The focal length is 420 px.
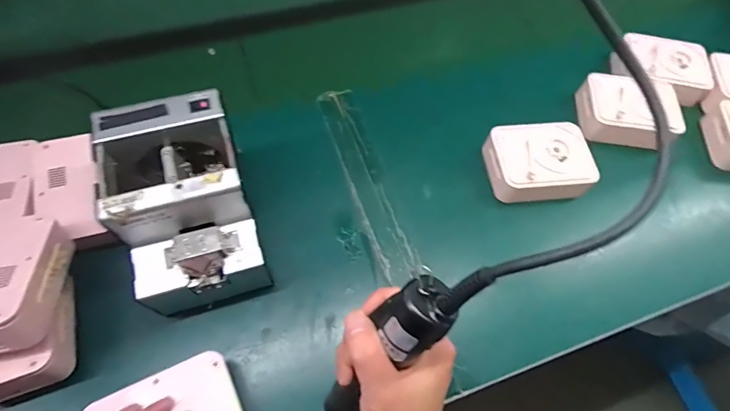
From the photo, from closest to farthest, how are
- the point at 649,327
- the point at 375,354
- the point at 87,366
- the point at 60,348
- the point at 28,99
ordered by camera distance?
the point at 375,354, the point at 60,348, the point at 87,366, the point at 28,99, the point at 649,327

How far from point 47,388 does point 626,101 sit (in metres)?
0.78

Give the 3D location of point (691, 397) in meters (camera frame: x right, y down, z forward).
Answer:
(0.809, 0.476, 1.039)

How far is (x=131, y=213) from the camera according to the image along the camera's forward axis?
0.37 metres

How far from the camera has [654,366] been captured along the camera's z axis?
1.19 m

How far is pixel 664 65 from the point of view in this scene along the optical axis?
0.64 m

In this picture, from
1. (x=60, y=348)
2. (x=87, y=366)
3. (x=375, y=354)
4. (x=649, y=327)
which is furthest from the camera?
(x=649, y=327)

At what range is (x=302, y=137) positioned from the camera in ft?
1.85

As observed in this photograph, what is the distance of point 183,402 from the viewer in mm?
388

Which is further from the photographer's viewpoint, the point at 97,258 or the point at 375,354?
the point at 97,258

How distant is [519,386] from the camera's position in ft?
4.33

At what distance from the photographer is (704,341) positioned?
1148mm

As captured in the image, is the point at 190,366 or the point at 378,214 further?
the point at 378,214

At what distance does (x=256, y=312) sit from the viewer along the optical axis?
0.48 m

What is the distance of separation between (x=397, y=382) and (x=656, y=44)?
685mm

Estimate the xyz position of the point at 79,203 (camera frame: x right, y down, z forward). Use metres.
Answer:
(-0.328, -0.002, 0.482)

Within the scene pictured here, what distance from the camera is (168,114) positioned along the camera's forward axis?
41.0 cm

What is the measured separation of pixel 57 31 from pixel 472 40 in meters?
0.76

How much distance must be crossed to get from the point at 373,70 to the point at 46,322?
21.99 inches

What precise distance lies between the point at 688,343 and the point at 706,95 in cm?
83.0

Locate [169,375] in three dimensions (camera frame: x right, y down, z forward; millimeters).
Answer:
(-185, 160, 397)

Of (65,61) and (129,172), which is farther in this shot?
(65,61)

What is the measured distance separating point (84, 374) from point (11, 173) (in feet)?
0.80
